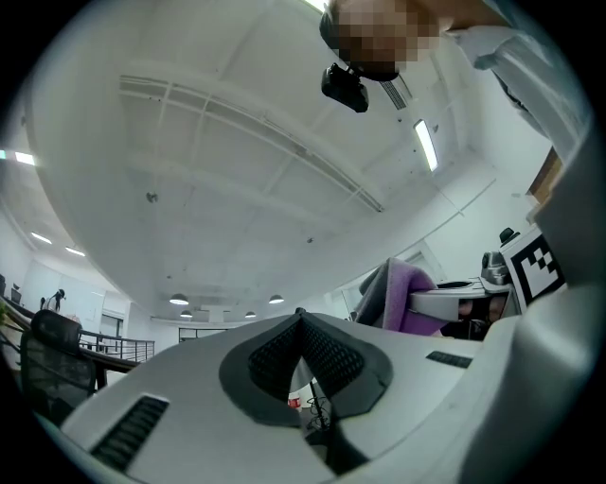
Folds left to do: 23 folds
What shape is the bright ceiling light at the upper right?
It is a long, narrow rectangle.
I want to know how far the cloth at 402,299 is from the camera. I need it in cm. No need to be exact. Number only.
15
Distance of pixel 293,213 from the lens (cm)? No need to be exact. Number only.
322
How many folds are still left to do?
There are 23 folds left to do.
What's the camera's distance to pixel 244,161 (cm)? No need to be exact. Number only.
207
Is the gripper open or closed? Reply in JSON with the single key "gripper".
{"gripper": "closed"}
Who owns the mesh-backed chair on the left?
The photo doesn't show who owns the chair, so I can't tell.
